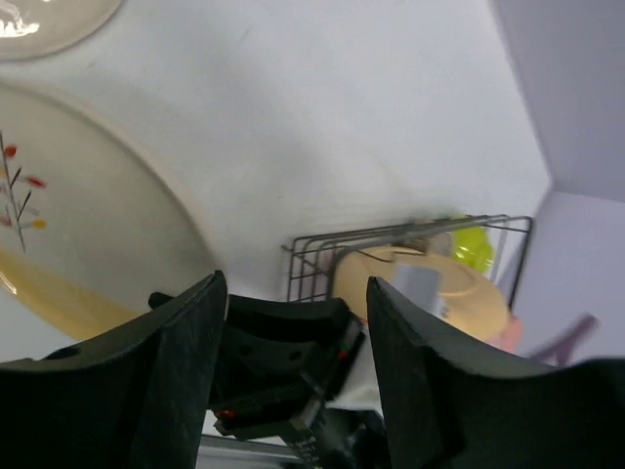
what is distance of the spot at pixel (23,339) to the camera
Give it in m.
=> 0.312 meters
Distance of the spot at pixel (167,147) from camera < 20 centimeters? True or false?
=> false
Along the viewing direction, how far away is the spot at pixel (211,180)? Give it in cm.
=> 36.9 centimeters
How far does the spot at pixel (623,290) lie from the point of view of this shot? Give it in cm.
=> 72.9 centimeters
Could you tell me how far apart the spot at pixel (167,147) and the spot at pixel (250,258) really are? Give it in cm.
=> 14.7 centimeters
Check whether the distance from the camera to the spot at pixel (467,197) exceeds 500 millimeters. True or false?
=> true
